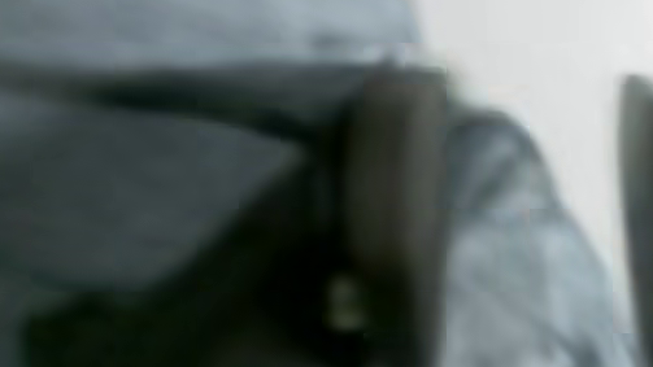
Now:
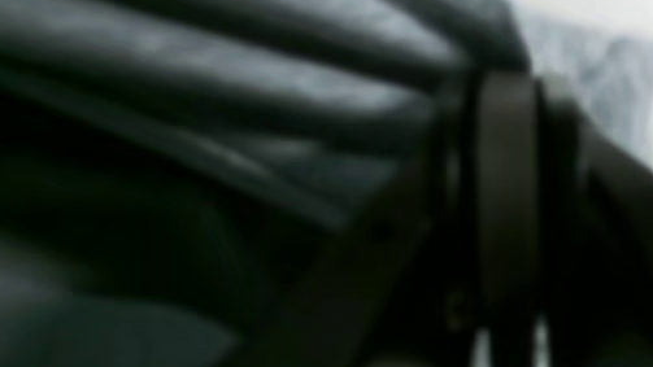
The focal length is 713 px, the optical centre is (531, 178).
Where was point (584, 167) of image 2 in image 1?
on the gripper
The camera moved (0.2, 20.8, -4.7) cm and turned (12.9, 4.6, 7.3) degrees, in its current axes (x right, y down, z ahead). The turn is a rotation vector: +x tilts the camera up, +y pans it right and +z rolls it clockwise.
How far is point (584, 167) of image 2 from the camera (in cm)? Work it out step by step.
Match in image 1: it moves with the camera, so can't triangulate
Estimated depth ≈ 9.8 cm
